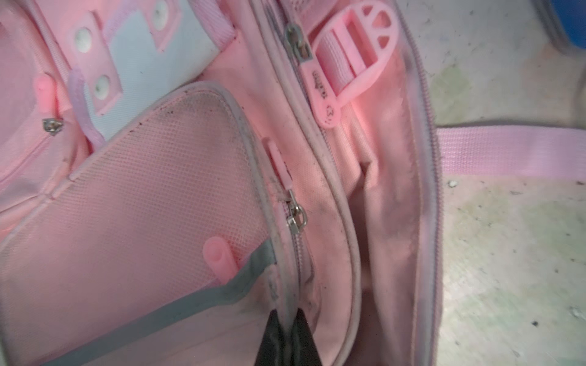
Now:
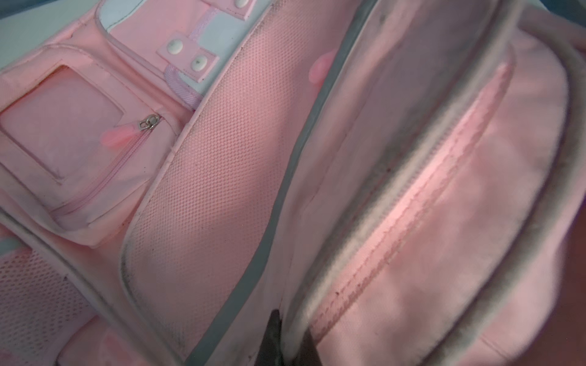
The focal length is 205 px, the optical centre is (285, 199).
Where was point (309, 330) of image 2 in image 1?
moved
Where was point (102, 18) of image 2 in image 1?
out of view
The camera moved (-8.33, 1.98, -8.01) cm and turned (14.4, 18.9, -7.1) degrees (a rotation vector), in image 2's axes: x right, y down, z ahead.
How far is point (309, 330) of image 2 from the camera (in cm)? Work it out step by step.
Same point in image 1: it moved, so can't triangulate
Depth: about 7.9 cm
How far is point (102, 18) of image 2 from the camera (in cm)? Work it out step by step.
Same point in image 1: out of view, so can't triangulate
Depth: about 18.1 cm
